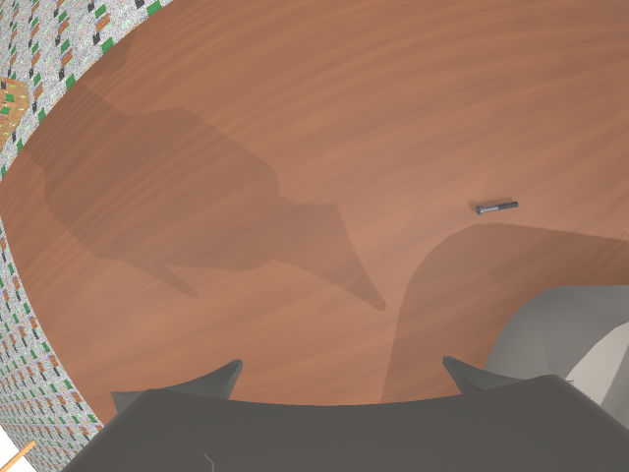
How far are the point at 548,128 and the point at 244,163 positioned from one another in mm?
166

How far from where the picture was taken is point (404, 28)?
11.7 centimetres

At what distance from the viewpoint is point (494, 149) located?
0.405 ft

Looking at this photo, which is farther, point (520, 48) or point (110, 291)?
point (110, 291)

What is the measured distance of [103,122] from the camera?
0.446ft

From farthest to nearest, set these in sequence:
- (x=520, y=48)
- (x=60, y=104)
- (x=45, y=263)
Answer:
1. (x=45, y=263)
2. (x=60, y=104)
3. (x=520, y=48)

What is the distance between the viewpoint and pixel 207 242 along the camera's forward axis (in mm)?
142

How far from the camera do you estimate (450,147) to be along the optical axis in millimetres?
126

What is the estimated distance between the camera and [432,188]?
0.129 metres

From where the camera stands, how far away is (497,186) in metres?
0.126

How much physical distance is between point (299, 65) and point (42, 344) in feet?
5.785

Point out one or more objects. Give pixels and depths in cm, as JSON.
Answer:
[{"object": "bolt", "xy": [495, 207], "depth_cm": 12.4}, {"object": "bin", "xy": [569, 339], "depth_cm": 9.1}]

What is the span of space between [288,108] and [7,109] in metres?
1.516

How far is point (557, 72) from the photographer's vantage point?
111 millimetres

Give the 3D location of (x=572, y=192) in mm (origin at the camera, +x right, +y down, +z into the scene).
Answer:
(149, -25, 122)

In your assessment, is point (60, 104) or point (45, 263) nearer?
point (60, 104)

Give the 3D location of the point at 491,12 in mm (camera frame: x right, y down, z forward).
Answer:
(100, -126, 109)

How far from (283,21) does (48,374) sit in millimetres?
1921
